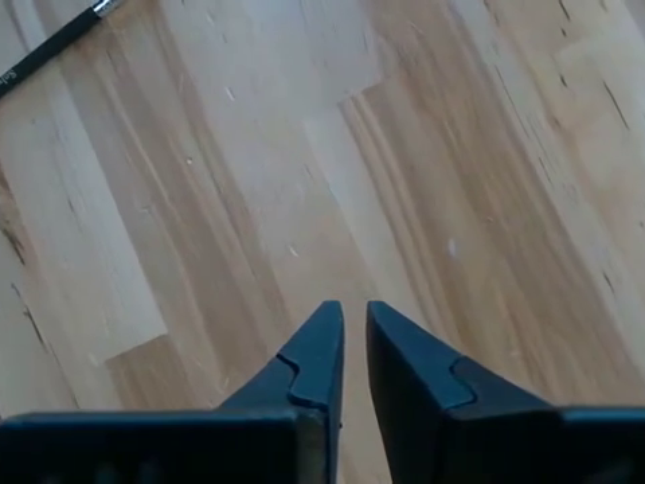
**Question:** How far left/right must the TCP travel to sit in line with the thin makeup brush? Tell me briefly.
**Answer:** Just about 0.118 m left.

**Question:** What's the along-axis gap between the gripper tips and the thin makeup brush? Tell me briefly.
**Answer:** 0.118 m in the pointing direction.

**Question:** Estimate the vertical offset, in the tool frame, from the end-effector axis to the thin makeup brush. Tell me briefly.
**Answer:** Around 0.077 m up, I think.

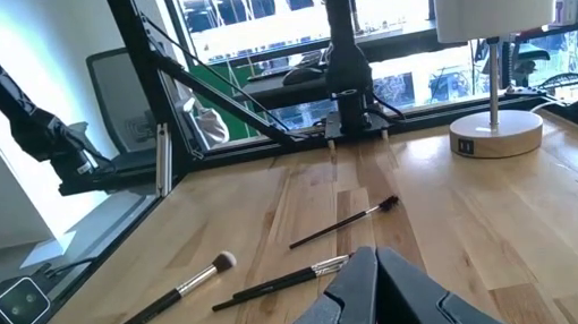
**Question:** How far left/right must the TCP travel to sit in line with the brush at x=226, y=261? Tell me briefly.
**Answer:** Just about 0.143 m left.

**Question:** What's the along-axis gap between the gripper tips and the brush at x=226, y=261? Tell me briefly.
**Answer:** 0.266 m in the pointing direction.

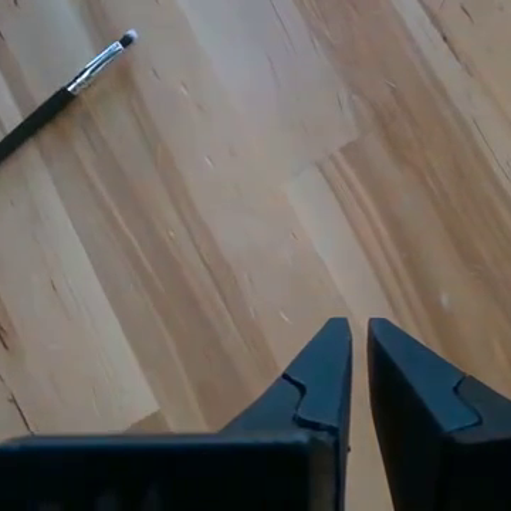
**Question:** How far left/right must the TCP travel to sit in line with the thin makeup brush at x=51, y=107? Tell me briefly.
**Answer:** Just about 0.129 m left.

**Question:** What's the along-axis gap between the gripper tips and the thin makeup brush at x=51, y=107? Tell me briefly.
**Answer:** 0.117 m in the pointing direction.

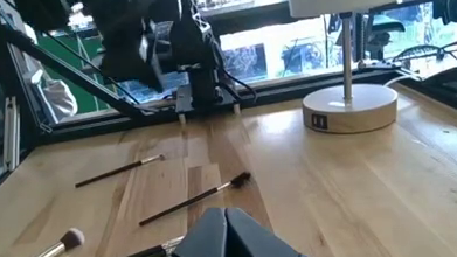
**Question:** How far left/right must the TCP travel to sit in line with the brush at x=239, y=181? Tell me briefly.
**Answer:** Just about 0.047 m right.

**Question:** What's the along-axis gap between the gripper tips and the brush at x=239, y=181? Tell me briefly.
**Answer:** 0.344 m in the pointing direction.

